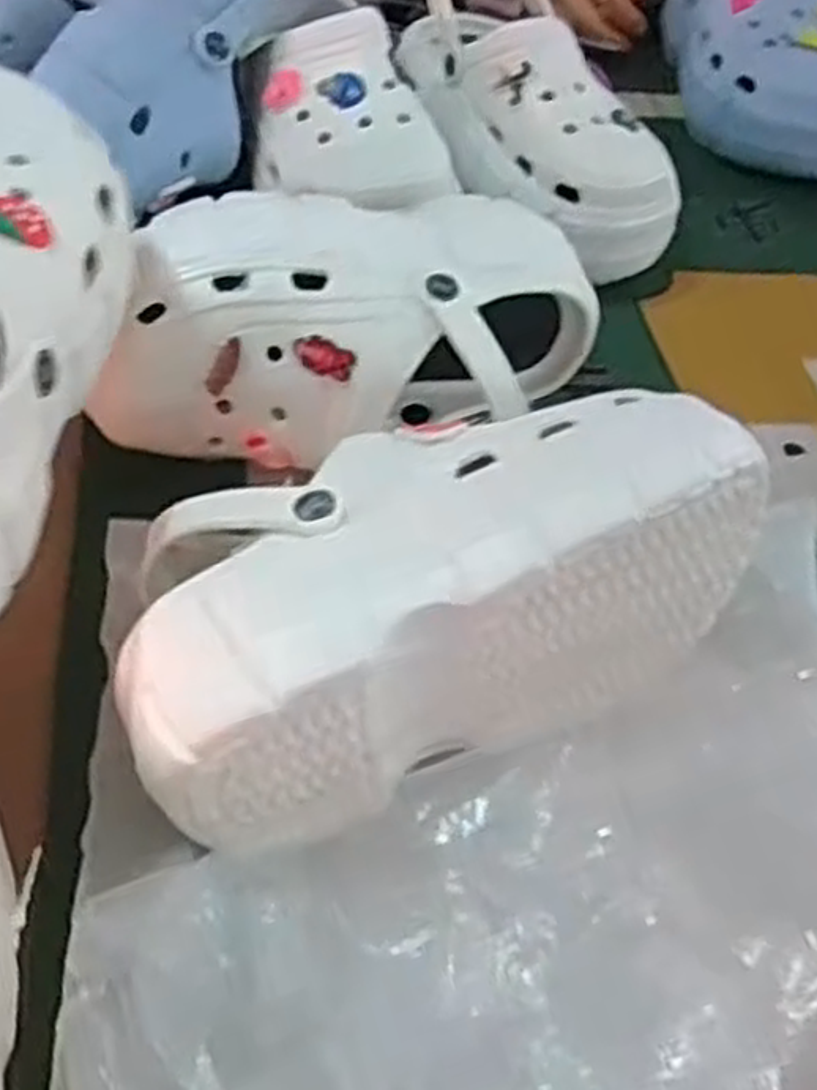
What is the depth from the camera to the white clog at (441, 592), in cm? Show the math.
Edge pixels: (121, 721), (769, 474)
Physical size across the view ≈ 26.4 cm
Apparent size = √((769 − 121)² + (721 − 474)²) = 693 px
Focal length ≈ 1150 px
Distance from the camera = focal length × physical size ÷ apparent size = 1150 × 26.4 ÷ 693 = 43.8 cm
